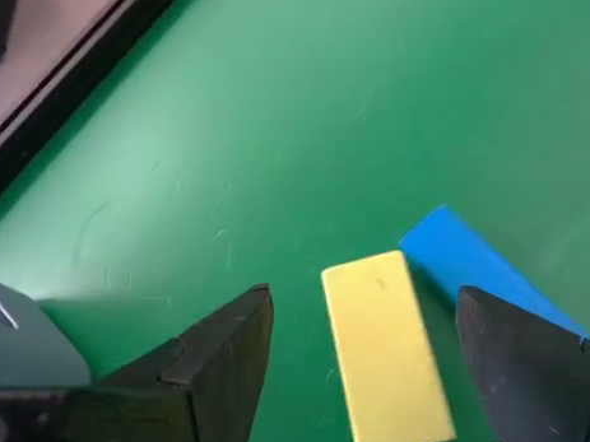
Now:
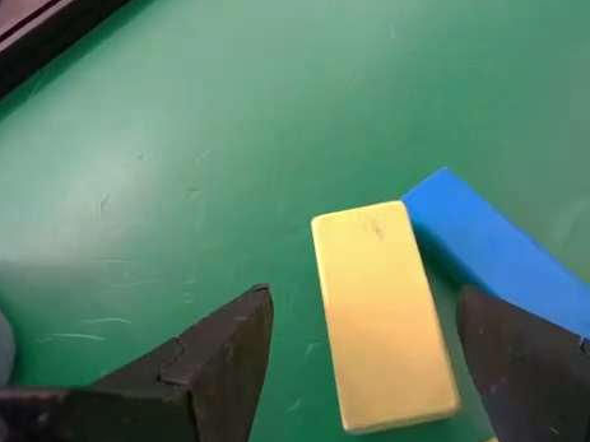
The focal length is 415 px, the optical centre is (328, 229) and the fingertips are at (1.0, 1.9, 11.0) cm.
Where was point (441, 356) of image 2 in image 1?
[438, 394]
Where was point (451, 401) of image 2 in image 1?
[448, 433]
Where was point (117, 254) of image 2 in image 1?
[160, 290]
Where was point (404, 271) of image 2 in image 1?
[403, 319]
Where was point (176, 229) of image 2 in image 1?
[209, 267]
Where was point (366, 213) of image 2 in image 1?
[368, 264]
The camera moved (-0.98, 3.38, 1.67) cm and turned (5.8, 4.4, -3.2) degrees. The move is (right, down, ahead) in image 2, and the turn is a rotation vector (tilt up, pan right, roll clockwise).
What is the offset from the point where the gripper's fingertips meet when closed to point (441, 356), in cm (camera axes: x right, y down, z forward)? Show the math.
Same point in image 1: (438, 394)
Lens distortion: small
Corrected for the turn = (438, 394) rotated by (-5.8, -4.4, 3.2) degrees = (398, 447)
Parallax in y = 447 - 356 = 91 px
Pixels from centre = 447 - 229 = 218 px
Depth = (focal length * move down - pixels from centre * move ahead) / parallax = (415 * 3.38 - 218 * 1.67) / 91 = (1402.7 - 364.06) / 91 = 1038.64 / 91 = 11.4 cm
Right of the camera = (x - centre x) * depth / focal length = (441 - 328) * 11.4 / 415 = 3.1 cm
Down from the camera = (y - centre y) * depth / focal length = (356 - 229) * 11.4 / 415 = 3.5 cm
Offset = (right, down, depth) - fingertips = (3.1, 3.5, 11.4) - (1.0, 1.9, 11.0) = (2.1, 1.6, 0.4) cm
Between the fingers? maybe
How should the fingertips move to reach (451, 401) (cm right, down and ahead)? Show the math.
Same point in image 1: (448, 433)
Lens distortion: small
Corrected for the turn = (448, 433) rotated by (-5.8, -4.4, 3.2) degrees = (407, 490)
Parallax in y = 490 - 401 = 89 px
Pixels from centre = 490 - 229 = 261 px
Depth = (focal length * move down - pixels from centre * move ahead) / parallax = (415 * 3.38 - 261 * 1.67) / 89 = (1402.7 - 435.87) / 89 = 966.83 / 89 = 10.9 cm
Right of the camera = (x - centre x) * depth / focal length = (451 - 328) * 10.9 / 415 = 3.2 cm
Down from the camera = (y - centre y) * depth / focal length = (401 - 229) * 10.9 / 415 = 4.5 cm
Offset = (right, down, depth) - fingertips = (3.2, 4.5, 10.9) - (1.0, 1.9, 11.0) = (2.2, 2.6, -0.1) cm
Between the fingers? no
